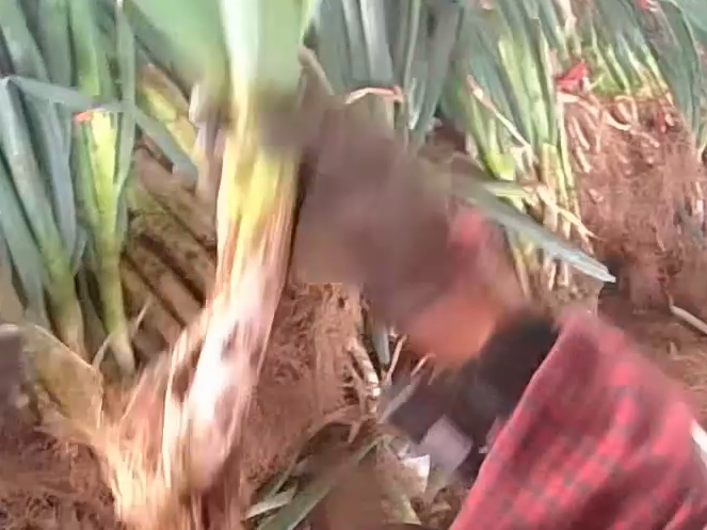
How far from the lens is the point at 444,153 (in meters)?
1.102

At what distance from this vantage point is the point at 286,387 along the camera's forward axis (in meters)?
0.768

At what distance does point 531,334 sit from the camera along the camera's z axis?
1.096 ft

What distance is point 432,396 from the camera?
1.061ft

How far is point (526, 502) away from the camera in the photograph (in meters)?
0.293

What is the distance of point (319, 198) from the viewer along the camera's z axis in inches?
12.86

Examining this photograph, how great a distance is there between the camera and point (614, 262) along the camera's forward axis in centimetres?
140.6

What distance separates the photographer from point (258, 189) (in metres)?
0.305

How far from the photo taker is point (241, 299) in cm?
32.5
